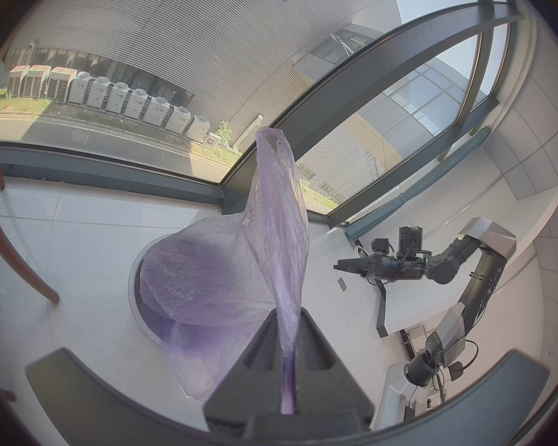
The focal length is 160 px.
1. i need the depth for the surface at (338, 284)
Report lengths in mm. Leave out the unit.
1253
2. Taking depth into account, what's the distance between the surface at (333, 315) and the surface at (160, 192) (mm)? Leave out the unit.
1162
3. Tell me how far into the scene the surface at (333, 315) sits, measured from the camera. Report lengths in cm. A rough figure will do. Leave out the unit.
96
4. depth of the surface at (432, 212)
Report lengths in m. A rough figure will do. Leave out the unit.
2.03
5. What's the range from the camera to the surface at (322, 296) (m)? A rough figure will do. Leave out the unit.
0.98
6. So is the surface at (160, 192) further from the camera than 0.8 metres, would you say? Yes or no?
no
